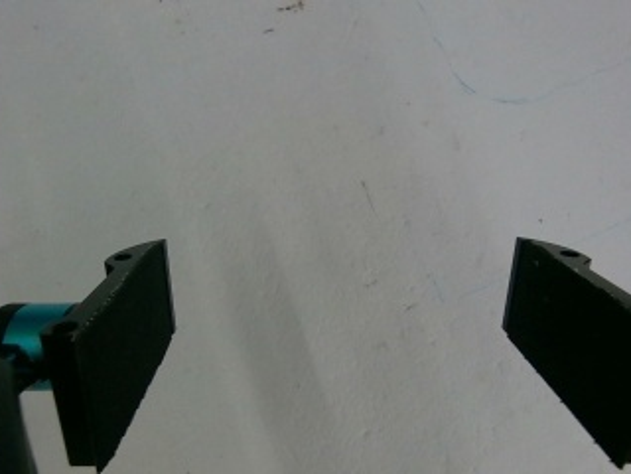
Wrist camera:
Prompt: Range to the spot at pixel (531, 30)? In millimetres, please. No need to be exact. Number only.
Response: 220

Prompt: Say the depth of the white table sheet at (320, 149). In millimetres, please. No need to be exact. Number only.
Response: 197

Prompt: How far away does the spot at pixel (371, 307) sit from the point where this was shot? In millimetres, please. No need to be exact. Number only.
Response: 191

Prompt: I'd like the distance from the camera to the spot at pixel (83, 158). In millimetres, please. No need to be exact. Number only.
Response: 181

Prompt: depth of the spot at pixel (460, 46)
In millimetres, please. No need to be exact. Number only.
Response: 213

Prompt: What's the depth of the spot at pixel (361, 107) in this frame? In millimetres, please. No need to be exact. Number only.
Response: 202

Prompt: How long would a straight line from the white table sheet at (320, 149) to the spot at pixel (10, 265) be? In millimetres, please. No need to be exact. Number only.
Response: 141

